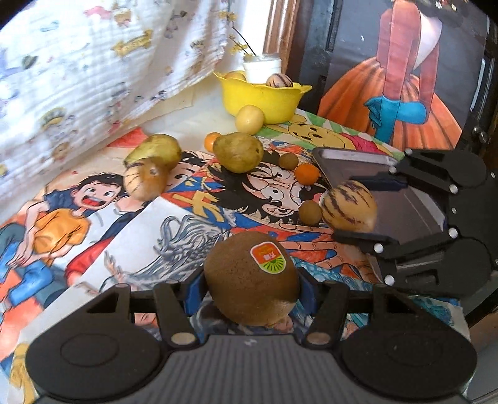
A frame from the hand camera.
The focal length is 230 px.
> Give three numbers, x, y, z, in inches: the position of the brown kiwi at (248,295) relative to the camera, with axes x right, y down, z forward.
(-0.1, 1.6, 4.5)
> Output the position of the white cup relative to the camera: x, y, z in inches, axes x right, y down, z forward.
(0.6, -11.7, 15.6)
